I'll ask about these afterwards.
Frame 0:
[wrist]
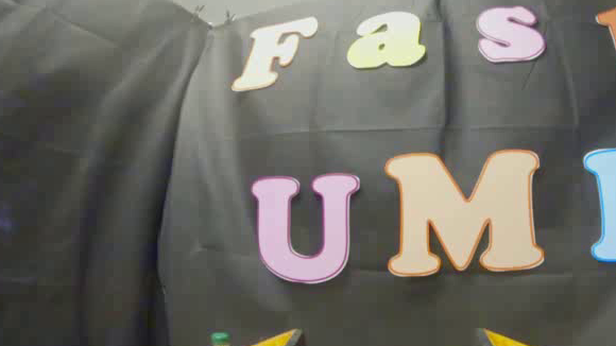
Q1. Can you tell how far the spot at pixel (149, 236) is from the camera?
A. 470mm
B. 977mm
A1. B

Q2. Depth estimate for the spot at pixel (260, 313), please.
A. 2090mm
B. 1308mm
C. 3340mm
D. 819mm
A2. D

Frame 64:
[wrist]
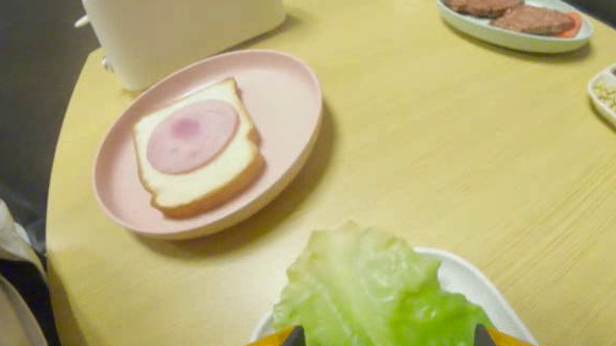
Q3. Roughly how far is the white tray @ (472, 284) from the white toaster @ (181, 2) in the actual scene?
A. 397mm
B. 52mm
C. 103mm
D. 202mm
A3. A

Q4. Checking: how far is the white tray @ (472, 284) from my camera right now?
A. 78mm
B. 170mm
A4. B

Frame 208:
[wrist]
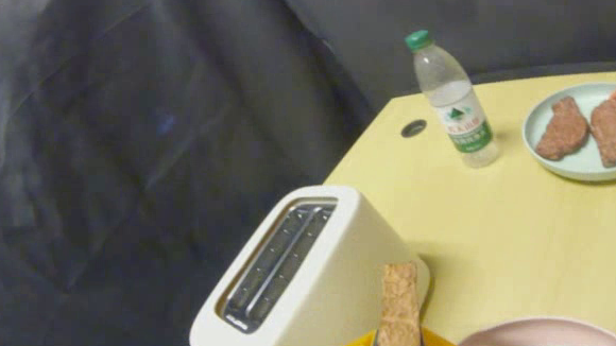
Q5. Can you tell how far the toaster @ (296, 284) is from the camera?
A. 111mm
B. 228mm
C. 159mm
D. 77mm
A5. B

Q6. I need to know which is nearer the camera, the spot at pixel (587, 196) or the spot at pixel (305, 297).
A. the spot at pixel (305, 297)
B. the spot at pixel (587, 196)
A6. A

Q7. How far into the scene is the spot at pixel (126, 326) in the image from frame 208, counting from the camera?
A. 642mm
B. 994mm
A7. A

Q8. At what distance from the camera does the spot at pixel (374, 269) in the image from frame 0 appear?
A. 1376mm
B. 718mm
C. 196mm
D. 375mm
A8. B

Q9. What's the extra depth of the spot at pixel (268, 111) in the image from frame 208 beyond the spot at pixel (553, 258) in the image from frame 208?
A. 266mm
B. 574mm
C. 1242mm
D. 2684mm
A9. B

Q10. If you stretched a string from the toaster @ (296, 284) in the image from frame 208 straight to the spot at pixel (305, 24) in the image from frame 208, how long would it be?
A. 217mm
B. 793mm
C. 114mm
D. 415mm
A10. B

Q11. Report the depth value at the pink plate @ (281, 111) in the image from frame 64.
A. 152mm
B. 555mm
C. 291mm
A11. C

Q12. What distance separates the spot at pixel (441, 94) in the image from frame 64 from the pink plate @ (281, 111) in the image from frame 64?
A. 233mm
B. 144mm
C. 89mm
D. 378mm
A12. B

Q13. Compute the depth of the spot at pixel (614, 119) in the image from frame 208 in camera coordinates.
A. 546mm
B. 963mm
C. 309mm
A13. C

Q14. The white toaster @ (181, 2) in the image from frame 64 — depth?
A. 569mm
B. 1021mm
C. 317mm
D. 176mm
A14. C

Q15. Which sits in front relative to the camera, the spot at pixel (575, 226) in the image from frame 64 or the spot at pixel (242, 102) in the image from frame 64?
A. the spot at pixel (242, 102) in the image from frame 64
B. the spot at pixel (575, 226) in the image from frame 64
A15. B

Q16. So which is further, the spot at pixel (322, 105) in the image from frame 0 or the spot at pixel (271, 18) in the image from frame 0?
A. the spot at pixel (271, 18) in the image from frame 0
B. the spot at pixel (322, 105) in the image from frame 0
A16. A

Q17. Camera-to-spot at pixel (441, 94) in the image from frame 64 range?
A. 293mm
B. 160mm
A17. A

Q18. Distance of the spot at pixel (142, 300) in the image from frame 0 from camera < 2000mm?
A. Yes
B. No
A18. A

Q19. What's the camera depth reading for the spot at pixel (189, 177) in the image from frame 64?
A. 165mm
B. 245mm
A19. B

